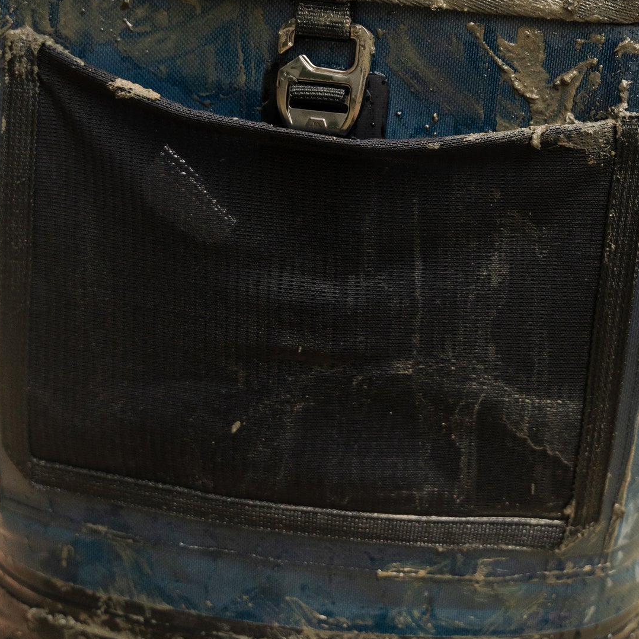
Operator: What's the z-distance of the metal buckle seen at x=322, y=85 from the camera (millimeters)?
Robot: about 622 mm
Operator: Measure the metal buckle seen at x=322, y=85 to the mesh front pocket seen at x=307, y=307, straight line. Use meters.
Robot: about 0.086 m
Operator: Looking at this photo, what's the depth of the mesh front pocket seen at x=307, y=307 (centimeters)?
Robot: about 62.7 cm
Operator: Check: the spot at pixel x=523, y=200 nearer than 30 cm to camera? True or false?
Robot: false
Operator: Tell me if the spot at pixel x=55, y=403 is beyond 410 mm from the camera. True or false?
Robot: true
